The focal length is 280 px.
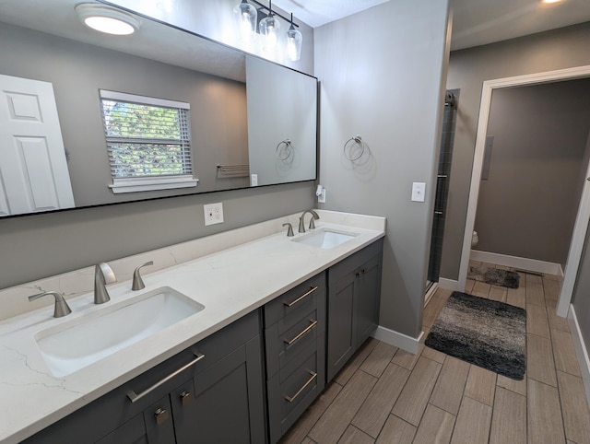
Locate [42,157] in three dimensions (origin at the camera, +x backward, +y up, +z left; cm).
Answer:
(-100, 23, 90)

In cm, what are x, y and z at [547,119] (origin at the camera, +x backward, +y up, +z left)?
(-320, 116, -285)

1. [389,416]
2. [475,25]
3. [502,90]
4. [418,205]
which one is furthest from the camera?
[502,90]

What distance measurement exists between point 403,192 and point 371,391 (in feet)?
4.26

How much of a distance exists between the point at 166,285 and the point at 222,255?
393 mm

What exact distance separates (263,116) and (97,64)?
0.92m

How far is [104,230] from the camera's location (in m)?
1.21

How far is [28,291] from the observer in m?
1.02

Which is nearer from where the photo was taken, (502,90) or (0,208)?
(0,208)

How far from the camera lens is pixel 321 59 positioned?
2.14 meters

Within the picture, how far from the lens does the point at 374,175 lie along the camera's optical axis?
6.68 ft

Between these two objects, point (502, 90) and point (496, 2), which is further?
point (502, 90)

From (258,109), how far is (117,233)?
42.6 inches

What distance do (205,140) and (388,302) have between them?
1.70 metres

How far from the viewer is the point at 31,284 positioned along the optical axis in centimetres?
103

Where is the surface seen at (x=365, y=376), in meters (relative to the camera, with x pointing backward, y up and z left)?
(-1.87, -1.02, -0.47)

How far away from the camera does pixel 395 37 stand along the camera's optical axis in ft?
5.90

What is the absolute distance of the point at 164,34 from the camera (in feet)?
4.19

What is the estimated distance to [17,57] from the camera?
931 mm

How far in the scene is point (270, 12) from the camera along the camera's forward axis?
5.34 feet

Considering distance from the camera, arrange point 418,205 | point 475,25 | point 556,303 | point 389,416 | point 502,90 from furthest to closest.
point 502,90
point 556,303
point 475,25
point 418,205
point 389,416

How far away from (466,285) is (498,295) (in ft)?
0.97

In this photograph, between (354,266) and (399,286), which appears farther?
(399,286)
